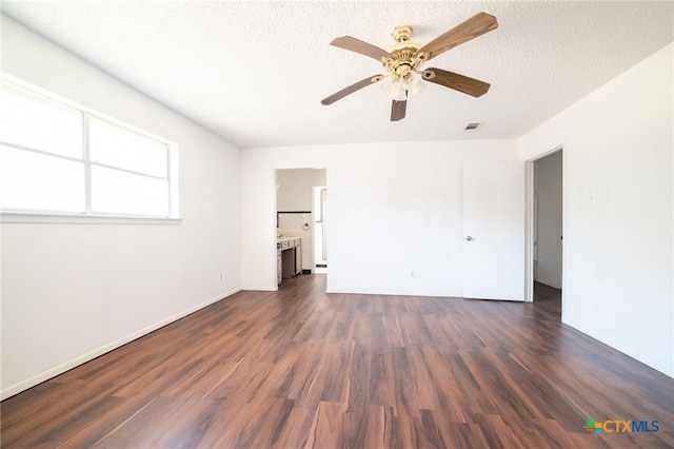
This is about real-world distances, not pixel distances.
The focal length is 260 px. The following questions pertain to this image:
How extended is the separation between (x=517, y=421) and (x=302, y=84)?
9.83 feet

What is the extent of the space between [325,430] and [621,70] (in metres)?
3.65

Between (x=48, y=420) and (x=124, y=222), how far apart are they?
1559mm

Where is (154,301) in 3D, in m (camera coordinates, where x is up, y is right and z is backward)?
(-0.85, -2.00, -2.80)

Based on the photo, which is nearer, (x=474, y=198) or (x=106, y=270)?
(x=106, y=270)

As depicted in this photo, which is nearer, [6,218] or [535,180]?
[6,218]

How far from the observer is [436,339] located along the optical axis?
8.50ft

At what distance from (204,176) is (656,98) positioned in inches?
186

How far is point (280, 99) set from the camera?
108 inches

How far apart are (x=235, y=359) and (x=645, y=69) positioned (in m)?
4.18

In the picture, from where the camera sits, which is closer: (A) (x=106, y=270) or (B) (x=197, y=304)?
(A) (x=106, y=270)

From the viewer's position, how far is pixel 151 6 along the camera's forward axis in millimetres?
1591

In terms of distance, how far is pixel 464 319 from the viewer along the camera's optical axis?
3145mm

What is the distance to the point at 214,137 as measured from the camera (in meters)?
3.86

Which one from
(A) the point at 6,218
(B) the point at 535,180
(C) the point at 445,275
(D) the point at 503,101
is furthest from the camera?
(B) the point at 535,180

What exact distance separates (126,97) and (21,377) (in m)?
2.40

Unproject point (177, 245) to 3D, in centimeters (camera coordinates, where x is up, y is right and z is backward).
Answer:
(-25, -196, -314)

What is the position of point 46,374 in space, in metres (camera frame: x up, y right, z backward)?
(-1.10, -2.13, -1.88)

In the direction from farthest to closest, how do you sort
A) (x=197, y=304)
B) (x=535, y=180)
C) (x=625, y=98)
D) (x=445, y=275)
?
(x=535, y=180)
(x=445, y=275)
(x=197, y=304)
(x=625, y=98)

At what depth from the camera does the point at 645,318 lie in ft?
6.93

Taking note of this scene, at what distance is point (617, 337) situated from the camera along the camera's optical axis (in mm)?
2352

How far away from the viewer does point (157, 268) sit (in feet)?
9.33

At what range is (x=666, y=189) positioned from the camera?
1963 millimetres
